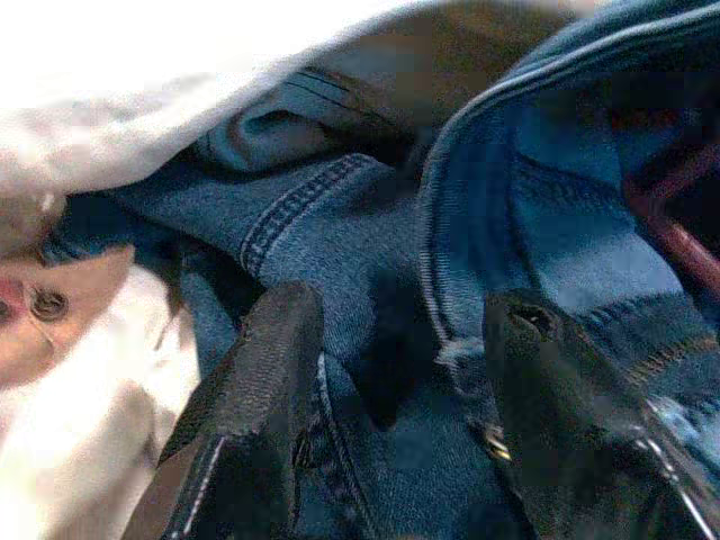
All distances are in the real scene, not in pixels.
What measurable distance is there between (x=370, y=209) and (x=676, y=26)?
0.295ft

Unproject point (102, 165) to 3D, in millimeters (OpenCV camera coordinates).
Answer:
(-69, -28, 119)

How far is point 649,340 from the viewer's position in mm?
121

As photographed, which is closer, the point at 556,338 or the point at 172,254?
the point at 556,338

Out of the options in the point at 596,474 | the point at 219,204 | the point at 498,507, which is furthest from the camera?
the point at 219,204

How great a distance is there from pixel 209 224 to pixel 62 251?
0.056m

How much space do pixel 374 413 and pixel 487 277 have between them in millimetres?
48

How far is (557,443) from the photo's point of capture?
0.068 metres

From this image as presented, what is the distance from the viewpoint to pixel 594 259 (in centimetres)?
13.8

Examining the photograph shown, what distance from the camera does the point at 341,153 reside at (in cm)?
16.5

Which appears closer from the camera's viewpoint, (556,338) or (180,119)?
(556,338)

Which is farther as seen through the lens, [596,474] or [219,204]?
[219,204]

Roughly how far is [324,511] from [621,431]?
0.083 meters

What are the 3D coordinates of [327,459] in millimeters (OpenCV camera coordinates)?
(-9, 47, 114)

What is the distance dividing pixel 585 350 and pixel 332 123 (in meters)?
0.117

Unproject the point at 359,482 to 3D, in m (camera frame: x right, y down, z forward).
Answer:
(-0.001, 0.052, 0.112)

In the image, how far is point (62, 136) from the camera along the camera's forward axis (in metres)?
0.113

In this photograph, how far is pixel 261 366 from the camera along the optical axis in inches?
2.70

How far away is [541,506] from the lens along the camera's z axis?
0.074 meters

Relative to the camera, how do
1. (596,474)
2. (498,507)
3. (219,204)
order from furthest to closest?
1. (219,204)
2. (498,507)
3. (596,474)

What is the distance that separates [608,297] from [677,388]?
0.096 feet

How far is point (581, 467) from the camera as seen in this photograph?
0.063 m

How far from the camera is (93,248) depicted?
0.156 m
